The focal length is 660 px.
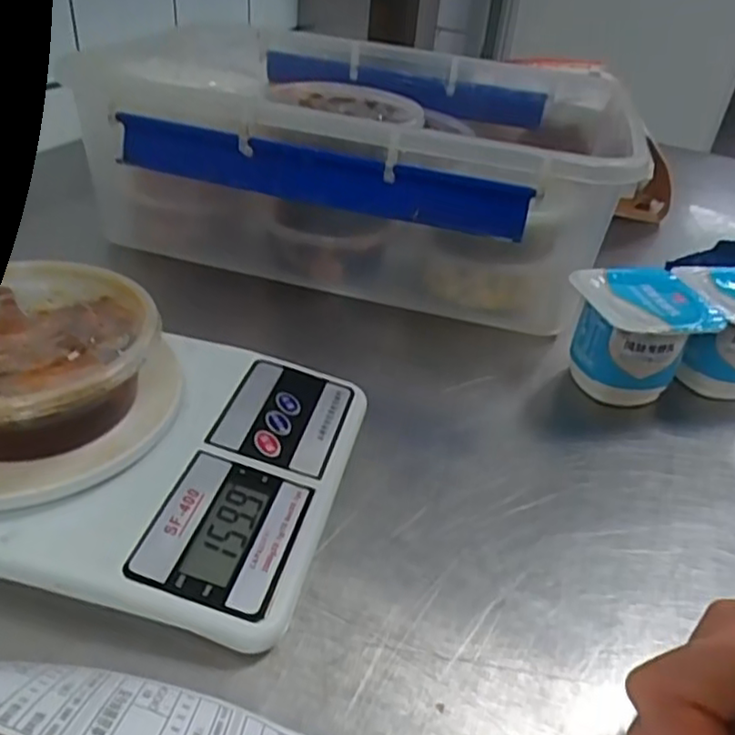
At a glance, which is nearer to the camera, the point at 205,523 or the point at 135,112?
the point at 205,523

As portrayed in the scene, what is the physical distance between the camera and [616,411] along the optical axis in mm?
381

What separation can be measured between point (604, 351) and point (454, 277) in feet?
0.369

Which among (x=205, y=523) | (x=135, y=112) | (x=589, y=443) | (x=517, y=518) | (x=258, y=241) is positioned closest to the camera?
(x=205, y=523)

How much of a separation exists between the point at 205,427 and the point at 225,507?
46 mm

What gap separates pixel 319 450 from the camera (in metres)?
0.307

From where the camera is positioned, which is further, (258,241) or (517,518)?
(258,241)

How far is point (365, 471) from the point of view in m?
0.329

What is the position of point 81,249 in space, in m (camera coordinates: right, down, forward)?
(-0.208, -0.086, 0.480)

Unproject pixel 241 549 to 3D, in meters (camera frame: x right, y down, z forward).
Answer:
(-0.050, 0.072, 0.259)

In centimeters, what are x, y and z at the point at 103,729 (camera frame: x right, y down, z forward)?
(-7.3, 10.0, 18.2)

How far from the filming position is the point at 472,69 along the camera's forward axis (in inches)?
22.12

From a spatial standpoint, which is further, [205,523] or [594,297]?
[594,297]

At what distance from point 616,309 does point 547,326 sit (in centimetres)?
8.0

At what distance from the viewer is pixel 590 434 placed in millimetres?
366

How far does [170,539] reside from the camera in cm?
25.3

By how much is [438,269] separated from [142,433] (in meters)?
0.228

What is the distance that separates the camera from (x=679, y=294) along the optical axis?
0.377 m

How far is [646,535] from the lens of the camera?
1.004 ft

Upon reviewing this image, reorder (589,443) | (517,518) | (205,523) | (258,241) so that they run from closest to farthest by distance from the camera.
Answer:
1. (205,523)
2. (517,518)
3. (589,443)
4. (258,241)

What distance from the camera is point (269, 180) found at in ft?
1.290

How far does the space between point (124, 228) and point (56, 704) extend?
0.357 metres

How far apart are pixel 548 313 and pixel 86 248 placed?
0.330 m
